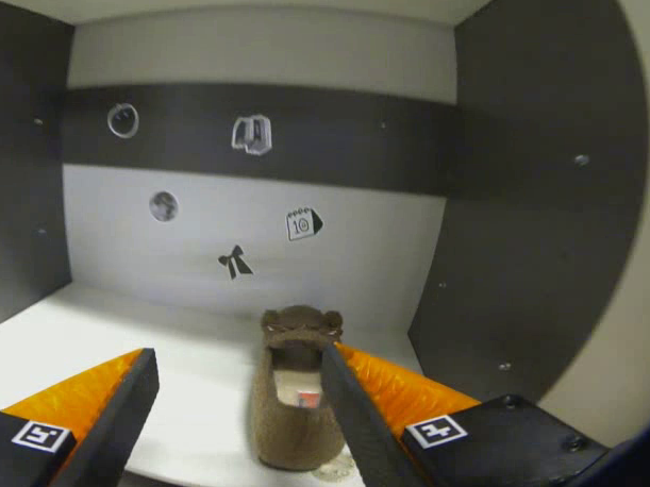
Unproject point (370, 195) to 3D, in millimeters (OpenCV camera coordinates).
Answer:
(53, -61, 382)

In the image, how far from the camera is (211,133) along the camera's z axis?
34.9 cm

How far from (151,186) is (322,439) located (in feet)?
1.177

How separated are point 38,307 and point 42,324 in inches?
1.80

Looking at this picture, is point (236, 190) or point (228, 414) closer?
point (228, 414)

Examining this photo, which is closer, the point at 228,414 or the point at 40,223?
the point at 228,414

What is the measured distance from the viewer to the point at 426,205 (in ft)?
1.274

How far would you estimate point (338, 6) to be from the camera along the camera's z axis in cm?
29.9

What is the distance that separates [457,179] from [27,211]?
1.680 feet

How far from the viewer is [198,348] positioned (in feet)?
1.179

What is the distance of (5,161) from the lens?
0.779 feet

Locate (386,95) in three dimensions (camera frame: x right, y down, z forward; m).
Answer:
(0.078, -0.181, 0.343)

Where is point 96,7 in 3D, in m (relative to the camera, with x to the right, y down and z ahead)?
(-0.250, -0.317, 0.237)

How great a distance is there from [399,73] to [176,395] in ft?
1.476

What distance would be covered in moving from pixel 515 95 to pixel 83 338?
20.51 inches

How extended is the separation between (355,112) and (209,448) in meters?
0.401

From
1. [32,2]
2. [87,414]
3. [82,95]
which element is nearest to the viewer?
[87,414]

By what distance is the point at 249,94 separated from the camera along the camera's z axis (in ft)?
1.101

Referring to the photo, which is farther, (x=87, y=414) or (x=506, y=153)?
(x=506, y=153)

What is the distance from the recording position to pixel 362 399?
11.2 cm

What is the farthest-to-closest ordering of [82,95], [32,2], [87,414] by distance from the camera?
[82,95] → [32,2] → [87,414]

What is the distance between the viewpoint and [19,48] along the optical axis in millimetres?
197

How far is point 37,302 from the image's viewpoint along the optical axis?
0.334 metres
